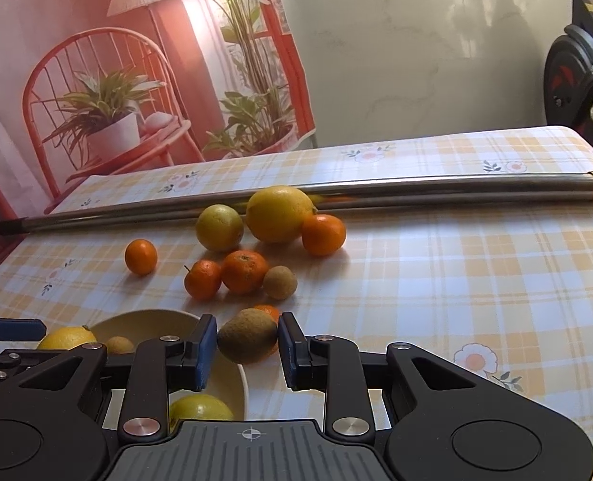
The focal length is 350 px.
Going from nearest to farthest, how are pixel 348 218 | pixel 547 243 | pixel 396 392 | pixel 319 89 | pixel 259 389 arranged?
pixel 396 392 → pixel 259 389 → pixel 547 243 → pixel 348 218 → pixel 319 89

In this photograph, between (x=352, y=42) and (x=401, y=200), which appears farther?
(x=352, y=42)

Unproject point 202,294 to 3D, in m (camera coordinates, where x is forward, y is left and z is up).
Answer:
(0.290, 0.078, -0.046)

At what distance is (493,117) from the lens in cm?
123.0

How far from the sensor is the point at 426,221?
12.39 inches

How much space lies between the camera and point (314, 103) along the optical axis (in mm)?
1346

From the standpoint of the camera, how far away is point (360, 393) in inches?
2.79

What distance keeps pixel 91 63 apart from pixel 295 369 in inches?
33.77

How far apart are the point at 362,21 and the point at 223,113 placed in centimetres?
64.8

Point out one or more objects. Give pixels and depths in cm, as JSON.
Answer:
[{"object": "brown kiwi", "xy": [248, 335], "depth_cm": 13.6}]

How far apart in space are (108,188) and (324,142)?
1028 mm

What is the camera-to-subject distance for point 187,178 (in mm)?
515

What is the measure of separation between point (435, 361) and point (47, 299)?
0.427 metres

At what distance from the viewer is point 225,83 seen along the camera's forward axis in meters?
0.956

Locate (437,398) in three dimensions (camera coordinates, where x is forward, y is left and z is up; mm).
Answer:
(65, -30, -33)

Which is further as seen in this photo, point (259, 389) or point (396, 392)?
point (259, 389)

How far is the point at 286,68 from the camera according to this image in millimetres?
1101

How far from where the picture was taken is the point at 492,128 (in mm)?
1259
